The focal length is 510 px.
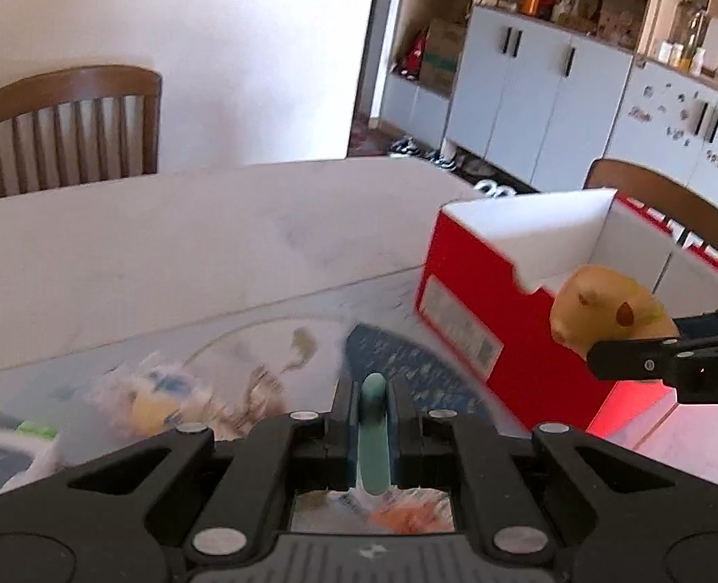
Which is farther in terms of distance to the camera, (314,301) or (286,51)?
(286,51)

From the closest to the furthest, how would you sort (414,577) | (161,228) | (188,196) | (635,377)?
(414,577) → (635,377) → (161,228) → (188,196)

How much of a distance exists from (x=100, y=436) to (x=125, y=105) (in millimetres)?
1019

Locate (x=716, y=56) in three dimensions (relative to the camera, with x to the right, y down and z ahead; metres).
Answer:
(1.563, -1.010, 1.666)

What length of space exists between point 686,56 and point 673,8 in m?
0.23

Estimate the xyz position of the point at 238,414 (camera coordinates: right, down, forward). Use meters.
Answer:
(-0.069, 0.071, 0.285)

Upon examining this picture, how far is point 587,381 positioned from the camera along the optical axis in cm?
31.9

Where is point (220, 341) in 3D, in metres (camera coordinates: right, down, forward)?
(-0.114, 0.042, 0.412)

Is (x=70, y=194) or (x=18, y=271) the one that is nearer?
(x=18, y=271)

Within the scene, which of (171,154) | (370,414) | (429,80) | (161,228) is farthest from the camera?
(429,80)

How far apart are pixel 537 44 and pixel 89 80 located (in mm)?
2039

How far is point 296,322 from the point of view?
449 mm

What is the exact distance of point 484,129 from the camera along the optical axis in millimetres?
2617

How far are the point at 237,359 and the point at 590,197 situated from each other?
418 mm

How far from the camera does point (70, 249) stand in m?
0.47

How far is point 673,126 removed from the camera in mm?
1730

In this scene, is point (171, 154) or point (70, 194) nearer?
point (70, 194)

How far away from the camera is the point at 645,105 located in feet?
5.95

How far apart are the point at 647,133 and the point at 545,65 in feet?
2.06

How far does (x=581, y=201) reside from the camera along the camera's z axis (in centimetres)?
53.3

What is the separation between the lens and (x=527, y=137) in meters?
2.39

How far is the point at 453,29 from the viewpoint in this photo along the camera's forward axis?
2.59m

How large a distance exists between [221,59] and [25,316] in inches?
40.14
